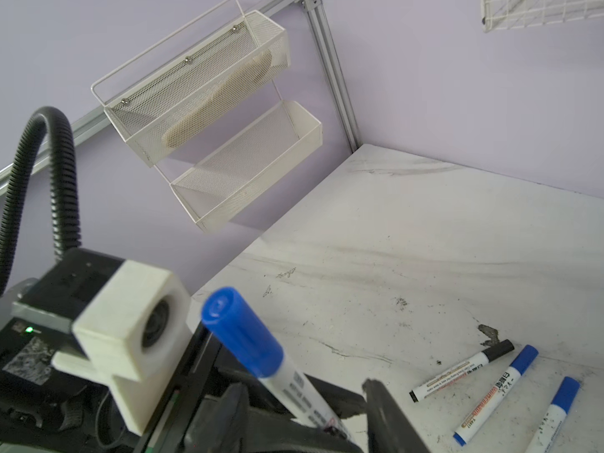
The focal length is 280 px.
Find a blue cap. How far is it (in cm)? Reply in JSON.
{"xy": [230, 319], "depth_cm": 8.4}
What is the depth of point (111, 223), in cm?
59.5
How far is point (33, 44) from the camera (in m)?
0.45
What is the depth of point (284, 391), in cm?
10.7
